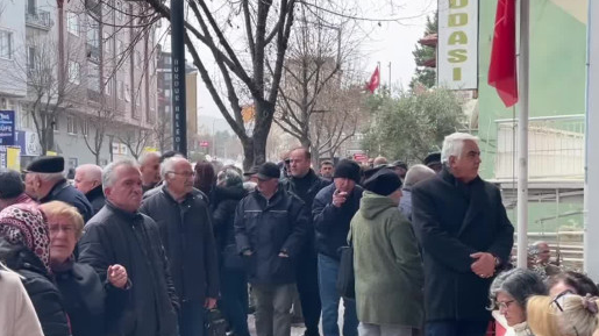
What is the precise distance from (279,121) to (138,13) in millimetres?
18126

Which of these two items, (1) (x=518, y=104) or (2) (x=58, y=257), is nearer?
(2) (x=58, y=257)

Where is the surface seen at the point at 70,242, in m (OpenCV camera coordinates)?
(-1.13, 0.37, 4.02)

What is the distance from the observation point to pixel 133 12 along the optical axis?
37.2ft

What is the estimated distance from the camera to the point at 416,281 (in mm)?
6269

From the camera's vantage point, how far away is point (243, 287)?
29.1 ft

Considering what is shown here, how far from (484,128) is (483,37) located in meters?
3.34

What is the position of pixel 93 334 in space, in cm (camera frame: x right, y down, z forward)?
(-103, 83, 406)

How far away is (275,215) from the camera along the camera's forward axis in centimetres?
815

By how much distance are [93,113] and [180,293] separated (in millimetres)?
39128

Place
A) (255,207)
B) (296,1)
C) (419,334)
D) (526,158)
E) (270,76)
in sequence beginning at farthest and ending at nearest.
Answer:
(270,76), (296,1), (255,207), (419,334), (526,158)

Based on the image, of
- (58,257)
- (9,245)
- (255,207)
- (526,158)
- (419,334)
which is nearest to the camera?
(9,245)

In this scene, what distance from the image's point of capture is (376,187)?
6398mm

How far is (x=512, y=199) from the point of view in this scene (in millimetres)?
15057

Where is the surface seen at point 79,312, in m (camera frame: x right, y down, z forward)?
(-1.06, 0.69, 3.90)

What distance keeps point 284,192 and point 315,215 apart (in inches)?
15.5

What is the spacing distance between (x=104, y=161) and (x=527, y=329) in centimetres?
5405

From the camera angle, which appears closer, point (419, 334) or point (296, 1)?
point (419, 334)

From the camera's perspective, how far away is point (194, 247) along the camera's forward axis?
6.53m

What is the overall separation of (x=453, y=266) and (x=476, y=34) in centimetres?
1920

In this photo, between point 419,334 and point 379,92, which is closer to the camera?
point 419,334

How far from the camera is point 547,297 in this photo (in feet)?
12.6

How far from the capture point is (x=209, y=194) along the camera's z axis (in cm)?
873
